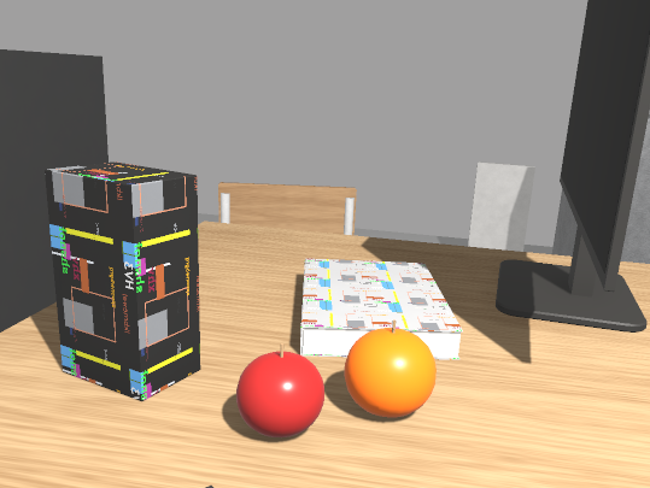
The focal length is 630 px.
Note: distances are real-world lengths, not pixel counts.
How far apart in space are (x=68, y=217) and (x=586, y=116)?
60.6 cm

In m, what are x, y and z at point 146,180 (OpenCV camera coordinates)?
(-0.131, -0.047, 0.474)

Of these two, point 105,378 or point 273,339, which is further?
point 273,339

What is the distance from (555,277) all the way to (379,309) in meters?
0.324

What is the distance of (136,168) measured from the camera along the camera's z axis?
52.5 centimetres

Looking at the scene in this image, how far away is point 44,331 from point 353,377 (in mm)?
329

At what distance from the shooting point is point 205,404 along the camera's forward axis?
497 mm

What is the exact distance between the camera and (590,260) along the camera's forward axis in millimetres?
748

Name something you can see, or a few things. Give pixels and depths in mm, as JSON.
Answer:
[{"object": "book", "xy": [373, 305], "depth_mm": 642}, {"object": "box", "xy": [126, 275], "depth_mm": 475}, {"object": "monitor", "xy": [605, 127], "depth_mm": 593}]

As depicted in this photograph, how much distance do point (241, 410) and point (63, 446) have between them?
0.402ft

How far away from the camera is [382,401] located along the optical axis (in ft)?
1.501

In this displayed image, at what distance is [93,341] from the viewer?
511 mm

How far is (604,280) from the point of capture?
0.488 meters

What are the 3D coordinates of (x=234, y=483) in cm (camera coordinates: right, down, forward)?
(-5.8, 15.4, 40.1)

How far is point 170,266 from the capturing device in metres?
0.499

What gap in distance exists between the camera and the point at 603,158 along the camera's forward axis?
1.906ft

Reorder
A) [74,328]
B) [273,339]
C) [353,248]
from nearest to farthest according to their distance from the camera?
[74,328]
[273,339]
[353,248]

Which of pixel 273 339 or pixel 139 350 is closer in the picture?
pixel 139 350
